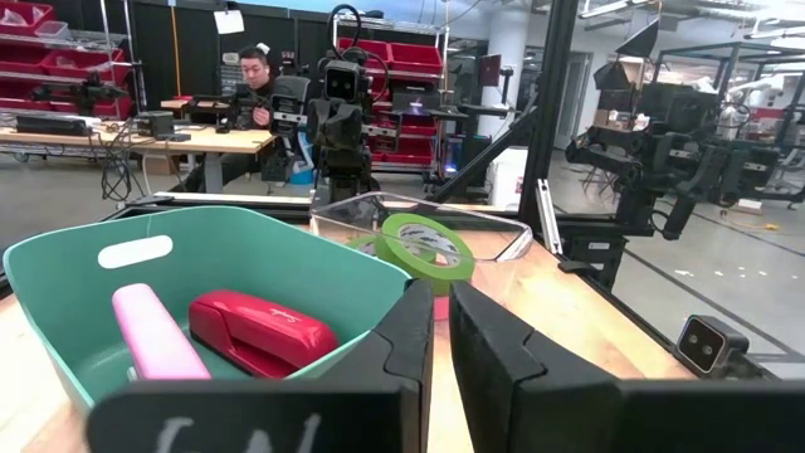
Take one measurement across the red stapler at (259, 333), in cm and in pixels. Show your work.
Actual size: about 6.2 cm
Opposite edges: (246, 370), (272, 302)
Size in the image = sqrt((272 - 246)^2 + (370 - 302)^2) = 73 px
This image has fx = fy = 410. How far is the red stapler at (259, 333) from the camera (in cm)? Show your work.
Distance from the camera = focal length * actual size / size in the image = 410 * 6.2 / 73 = 34.8 cm
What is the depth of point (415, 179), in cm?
470.6
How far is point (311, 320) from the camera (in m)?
0.33
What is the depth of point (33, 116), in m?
1.86
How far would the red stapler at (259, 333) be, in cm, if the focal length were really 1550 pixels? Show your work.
Distance from the camera = focal length * actual size / size in the image = 1550 * 6.2 / 73 = 131.6 cm
